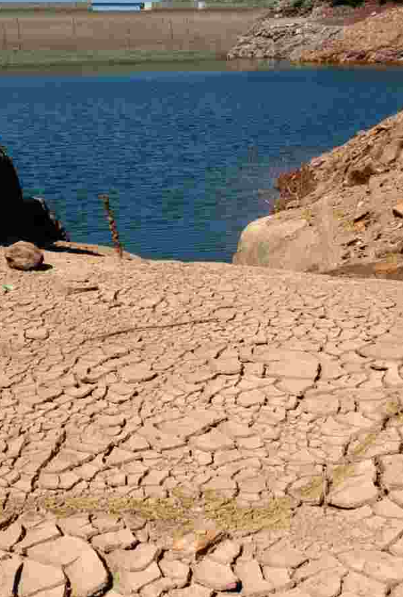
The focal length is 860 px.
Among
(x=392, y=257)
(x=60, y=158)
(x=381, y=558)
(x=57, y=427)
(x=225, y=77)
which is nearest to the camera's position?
(x=381, y=558)

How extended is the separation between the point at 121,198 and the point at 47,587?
41.6ft

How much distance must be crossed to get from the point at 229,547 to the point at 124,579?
0.40 metres

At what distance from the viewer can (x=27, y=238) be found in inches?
308

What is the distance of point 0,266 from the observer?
537 cm

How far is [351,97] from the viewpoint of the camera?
92.6 feet

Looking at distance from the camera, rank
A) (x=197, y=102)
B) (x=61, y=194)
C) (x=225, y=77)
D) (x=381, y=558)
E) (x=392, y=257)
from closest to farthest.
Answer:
(x=381, y=558) < (x=392, y=257) < (x=61, y=194) < (x=197, y=102) < (x=225, y=77)

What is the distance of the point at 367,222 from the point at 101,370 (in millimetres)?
4953

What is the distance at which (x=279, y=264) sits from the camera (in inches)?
355

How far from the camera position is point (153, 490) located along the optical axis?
11.0 feet

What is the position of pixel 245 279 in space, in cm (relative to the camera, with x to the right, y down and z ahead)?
(27, -12, 532)

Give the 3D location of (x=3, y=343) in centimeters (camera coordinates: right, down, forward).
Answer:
(-104, 24, 442)

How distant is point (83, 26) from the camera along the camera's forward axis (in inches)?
1836

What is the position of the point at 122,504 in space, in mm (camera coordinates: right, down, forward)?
(-305, 797, 3263)

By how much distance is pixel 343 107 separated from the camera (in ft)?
84.3

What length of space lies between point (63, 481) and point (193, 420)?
67 cm

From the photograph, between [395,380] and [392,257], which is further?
[392,257]

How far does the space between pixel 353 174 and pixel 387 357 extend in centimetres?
580

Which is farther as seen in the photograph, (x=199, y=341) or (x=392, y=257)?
(x=392, y=257)

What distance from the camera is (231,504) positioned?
3.25 metres

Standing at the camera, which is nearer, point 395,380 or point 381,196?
point 395,380

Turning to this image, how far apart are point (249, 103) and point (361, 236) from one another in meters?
19.9

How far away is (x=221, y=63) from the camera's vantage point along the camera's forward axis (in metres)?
44.6
